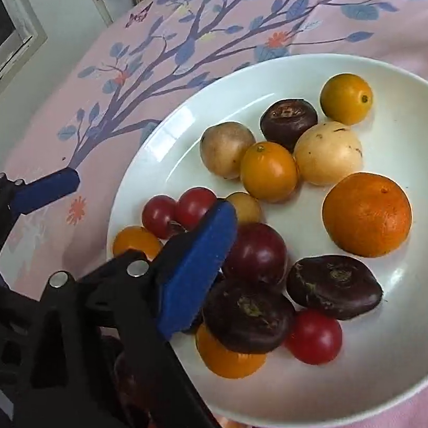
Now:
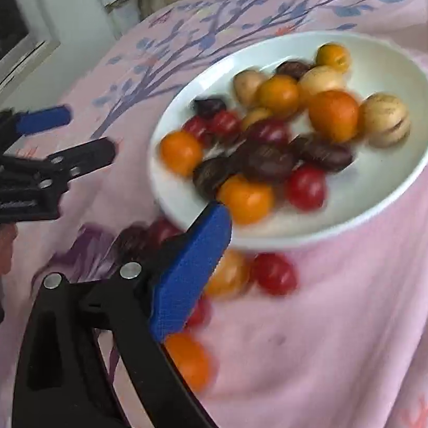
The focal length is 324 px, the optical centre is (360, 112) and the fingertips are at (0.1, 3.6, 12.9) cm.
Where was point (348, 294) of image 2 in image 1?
out of view
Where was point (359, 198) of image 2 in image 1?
[386, 339]
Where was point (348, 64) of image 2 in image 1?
[368, 106]
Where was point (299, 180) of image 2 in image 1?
[303, 328]
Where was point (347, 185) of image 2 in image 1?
[371, 321]
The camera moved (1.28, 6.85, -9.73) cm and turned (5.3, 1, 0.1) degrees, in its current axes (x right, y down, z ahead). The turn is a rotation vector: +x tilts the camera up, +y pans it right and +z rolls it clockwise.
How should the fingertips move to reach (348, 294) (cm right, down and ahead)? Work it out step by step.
In image 1: out of view, so can't triangulate
Depth ≈ 17.8 cm
Right of the camera ≈ -0.8 cm
Down from the camera ≈ 11.3 cm
Offset = (right, down, depth) - fingertips = (-0.8, 11.3, 17.8) - (0.1, 3.6, 12.9) = (-0.9, 7.7, 4.9) cm
Would the fingertips close on that exact spot? no
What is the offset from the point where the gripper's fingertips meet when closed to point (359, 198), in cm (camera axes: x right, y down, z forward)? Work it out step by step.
In image 1: (386, 339)
Lens distortion: too large to triangulate
Depth ≈ 22.2 cm
Right of the camera = (x - centre x) · depth / focal length = (359 - 360) · 22.2 / 324 = -0.1 cm
Down from the camera = (y - centre y) · depth / focal length = (198 - 112) · 22.2 / 324 = 5.9 cm
Offset = (right, down, depth) - fingertips = (-0.1, 5.9, 22.2) - (0.1, 3.6, 12.9) = (-0.2, 2.3, 9.3) cm
Would the fingertips close on that exact spot? no
